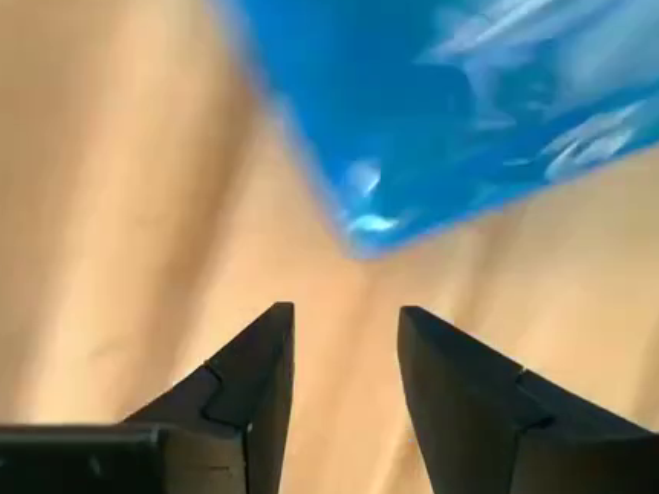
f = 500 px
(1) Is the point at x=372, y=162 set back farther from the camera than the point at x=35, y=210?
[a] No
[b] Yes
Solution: b
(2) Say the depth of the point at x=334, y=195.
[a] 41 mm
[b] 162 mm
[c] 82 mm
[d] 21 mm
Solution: b
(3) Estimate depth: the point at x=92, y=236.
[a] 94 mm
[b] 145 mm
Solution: b
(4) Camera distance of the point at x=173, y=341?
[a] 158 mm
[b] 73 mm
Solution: a
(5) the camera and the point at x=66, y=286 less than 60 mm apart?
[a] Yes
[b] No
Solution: b
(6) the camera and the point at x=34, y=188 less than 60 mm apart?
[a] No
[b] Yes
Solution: a
